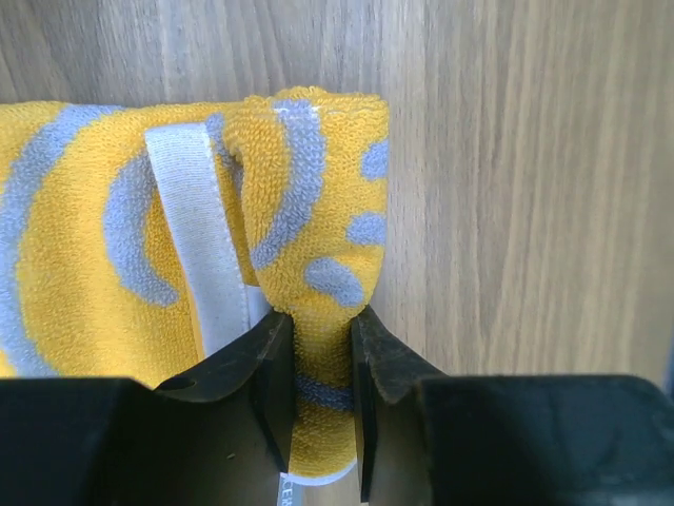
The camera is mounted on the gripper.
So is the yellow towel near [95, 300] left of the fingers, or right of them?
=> left
